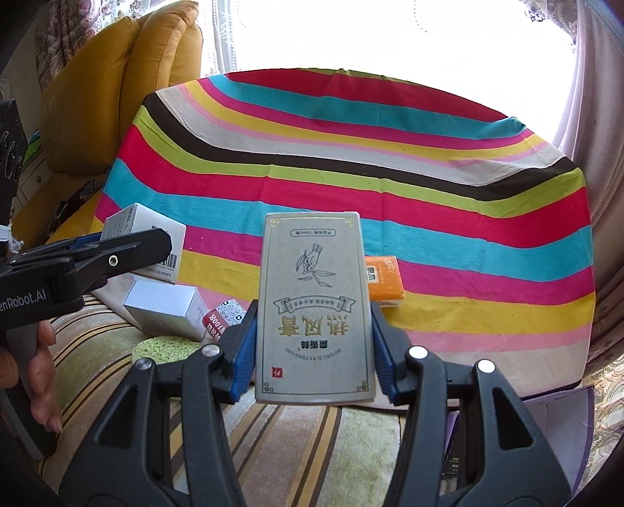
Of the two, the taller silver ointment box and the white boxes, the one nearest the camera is the taller silver ointment box.
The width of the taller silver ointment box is 0.05 m.
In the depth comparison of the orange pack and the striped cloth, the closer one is the orange pack.
